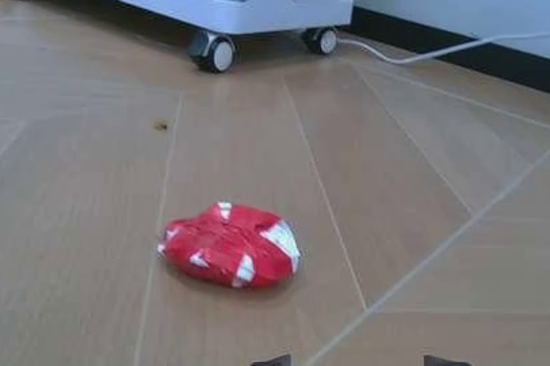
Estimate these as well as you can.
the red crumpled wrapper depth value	33.7 cm.
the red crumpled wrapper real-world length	9.1 cm.
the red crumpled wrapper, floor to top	3.7 cm.
